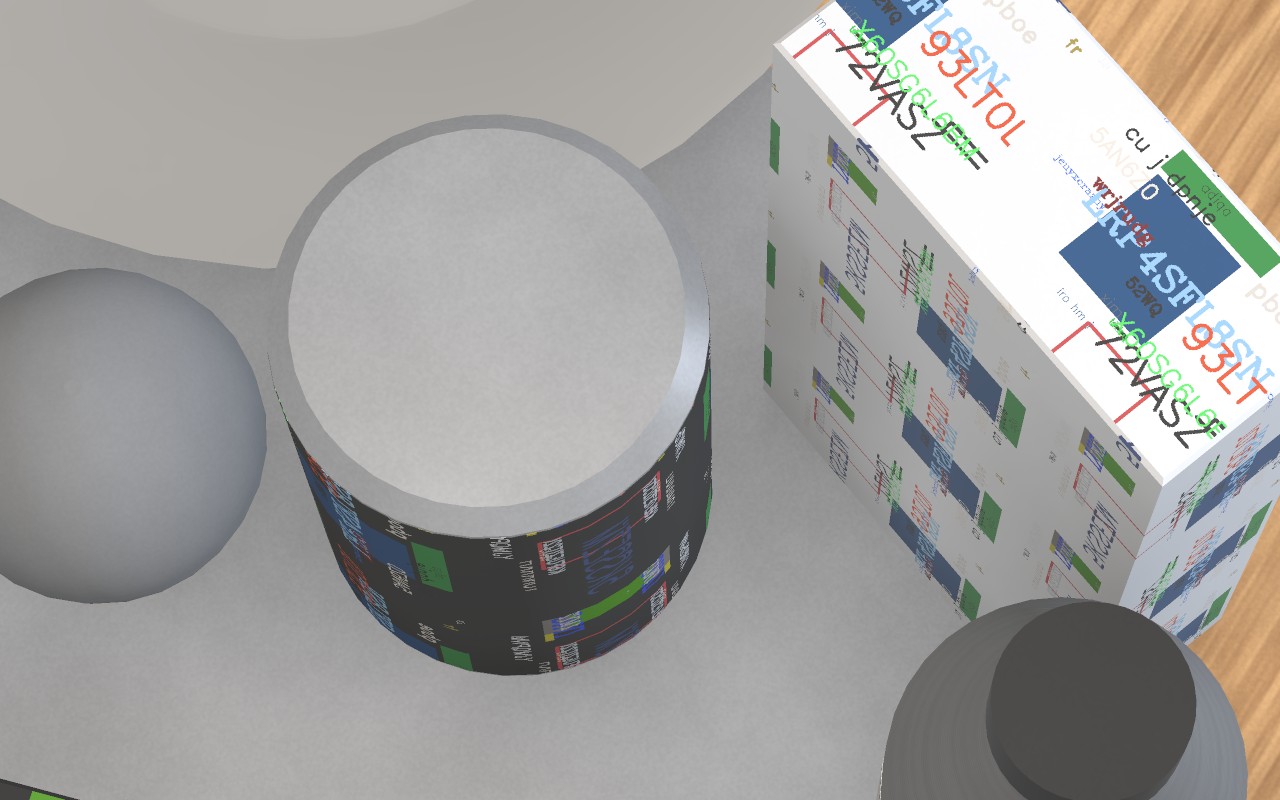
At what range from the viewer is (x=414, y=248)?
27.63 inches

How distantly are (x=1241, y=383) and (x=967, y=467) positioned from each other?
0.321 ft

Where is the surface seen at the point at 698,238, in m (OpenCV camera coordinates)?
(0.011, -0.031, 0.817)

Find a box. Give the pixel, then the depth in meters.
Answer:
(1019, 310), 0.622 meters

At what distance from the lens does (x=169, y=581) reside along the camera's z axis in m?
0.769

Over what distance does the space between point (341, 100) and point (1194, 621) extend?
0.193 meters

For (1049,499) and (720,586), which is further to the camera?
(720,586)

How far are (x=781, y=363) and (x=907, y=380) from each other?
0.252ft

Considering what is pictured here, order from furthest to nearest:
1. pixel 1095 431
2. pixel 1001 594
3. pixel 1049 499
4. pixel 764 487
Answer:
pixel 764 487
pixel 1001 594
pixel 1049 499
pixel 1095 431

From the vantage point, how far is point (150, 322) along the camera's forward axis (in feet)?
2.481

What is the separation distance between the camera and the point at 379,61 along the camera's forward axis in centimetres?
82.2

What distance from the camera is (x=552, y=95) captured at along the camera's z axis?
0.813 m

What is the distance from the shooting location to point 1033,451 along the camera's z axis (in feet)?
2.179

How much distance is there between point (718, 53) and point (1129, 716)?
0.769 feet

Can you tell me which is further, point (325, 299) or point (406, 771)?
point (406, 771)

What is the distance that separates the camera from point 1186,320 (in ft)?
2.037

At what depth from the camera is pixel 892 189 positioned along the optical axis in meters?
0.632

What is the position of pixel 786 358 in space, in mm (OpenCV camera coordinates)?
(27, -8, 772)
